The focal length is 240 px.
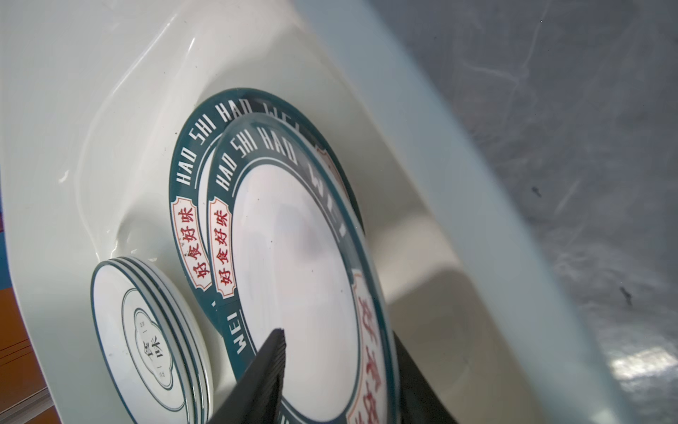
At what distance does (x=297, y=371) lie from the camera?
0.15 metres

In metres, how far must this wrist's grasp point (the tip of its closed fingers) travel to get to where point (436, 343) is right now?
0.07

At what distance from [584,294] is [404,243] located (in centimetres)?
7.2

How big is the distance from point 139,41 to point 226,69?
5.8 cm

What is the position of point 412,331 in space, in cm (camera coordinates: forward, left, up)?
(13.3, -4.5, -6.6)

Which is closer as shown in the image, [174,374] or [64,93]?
[64,93]

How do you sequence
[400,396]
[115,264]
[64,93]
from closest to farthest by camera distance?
[400,396] < [64,93] < [115,264]

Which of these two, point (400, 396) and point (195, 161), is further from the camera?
point (195, 161)

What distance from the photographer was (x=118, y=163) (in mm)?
220

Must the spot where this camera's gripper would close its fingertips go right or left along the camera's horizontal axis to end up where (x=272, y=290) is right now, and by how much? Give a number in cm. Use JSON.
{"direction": "left", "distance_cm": 3.8}

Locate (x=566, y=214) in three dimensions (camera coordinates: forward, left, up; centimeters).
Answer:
(9.5, -9.4, -0.3)

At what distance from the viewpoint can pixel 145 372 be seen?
0.935ft

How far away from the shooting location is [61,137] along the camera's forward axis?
7.14 inches

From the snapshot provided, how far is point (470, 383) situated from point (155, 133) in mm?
280

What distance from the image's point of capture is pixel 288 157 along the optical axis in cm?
11.5

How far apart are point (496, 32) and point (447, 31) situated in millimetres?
18

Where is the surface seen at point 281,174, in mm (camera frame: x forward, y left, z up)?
(126, 26, 15)

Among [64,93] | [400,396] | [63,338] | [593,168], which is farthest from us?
[63,338]

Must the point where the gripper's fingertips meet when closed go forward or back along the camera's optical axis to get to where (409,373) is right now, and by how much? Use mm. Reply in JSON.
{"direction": "back", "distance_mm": 25}

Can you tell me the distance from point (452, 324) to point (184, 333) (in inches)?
8.36

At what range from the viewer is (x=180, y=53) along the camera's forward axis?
162 mm

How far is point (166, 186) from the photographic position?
225 millimetres

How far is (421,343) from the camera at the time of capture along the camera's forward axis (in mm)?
132

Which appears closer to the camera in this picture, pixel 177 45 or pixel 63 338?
pixel 177 45

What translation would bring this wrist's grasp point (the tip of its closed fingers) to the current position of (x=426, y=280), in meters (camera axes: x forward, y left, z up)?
(0.029, -0.050, 0.014)

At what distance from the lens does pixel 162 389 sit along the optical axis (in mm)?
268

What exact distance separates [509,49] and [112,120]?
0.26 m
